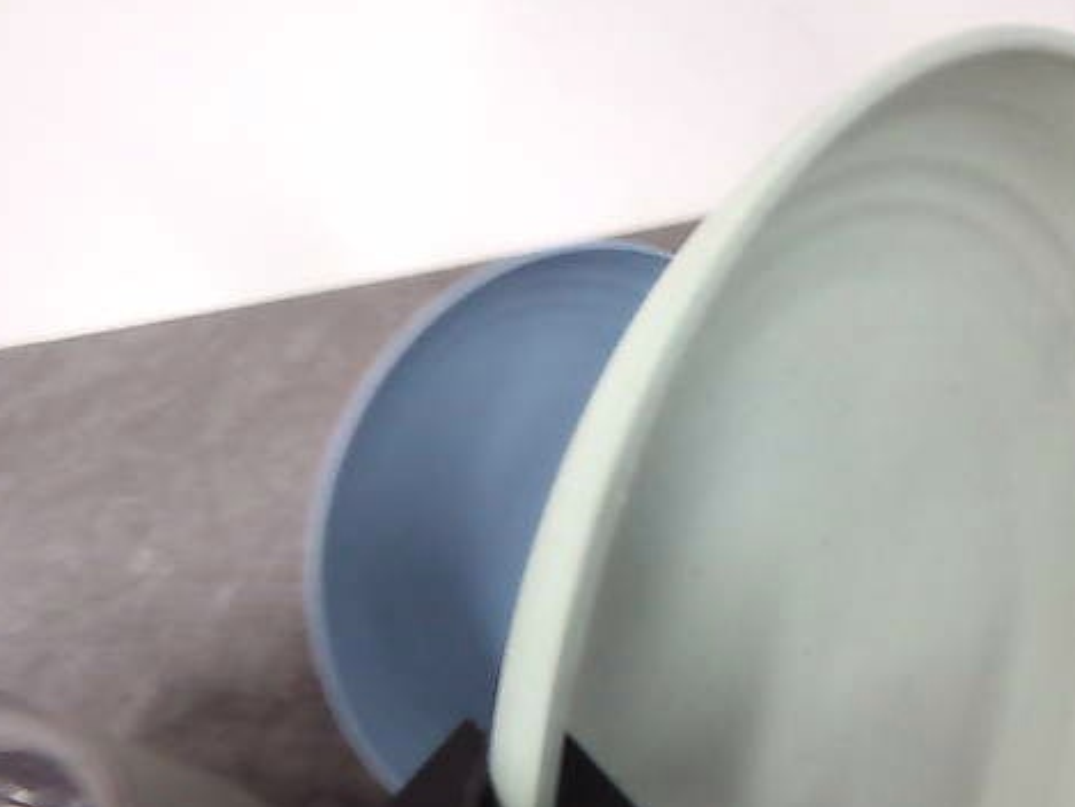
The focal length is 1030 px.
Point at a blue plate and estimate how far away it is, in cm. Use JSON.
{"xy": [457, 427], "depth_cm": 33.3}
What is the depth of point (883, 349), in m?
0.152
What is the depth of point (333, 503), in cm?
30.7
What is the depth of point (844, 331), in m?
0.147
